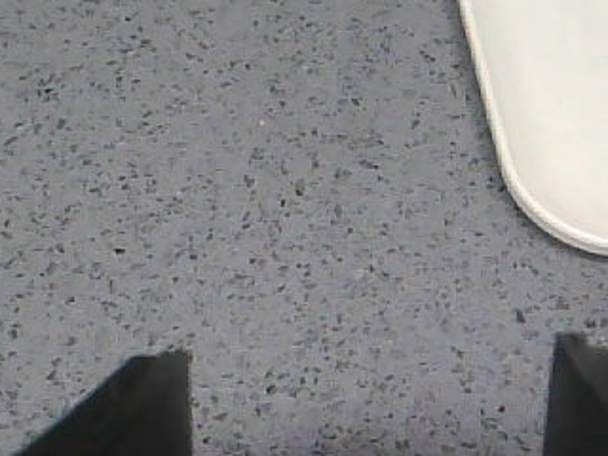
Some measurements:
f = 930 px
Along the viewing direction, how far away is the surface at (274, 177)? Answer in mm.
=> 285 millimeters.
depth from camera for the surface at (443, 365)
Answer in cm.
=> 25.6 centimeters.
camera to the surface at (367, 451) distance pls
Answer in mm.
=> 244 millimeters.
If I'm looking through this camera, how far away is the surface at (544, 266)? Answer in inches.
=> 10.7 inches.
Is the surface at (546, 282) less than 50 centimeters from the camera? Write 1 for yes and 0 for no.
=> 1
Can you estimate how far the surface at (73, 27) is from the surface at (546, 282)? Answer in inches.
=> 6.8 inches.
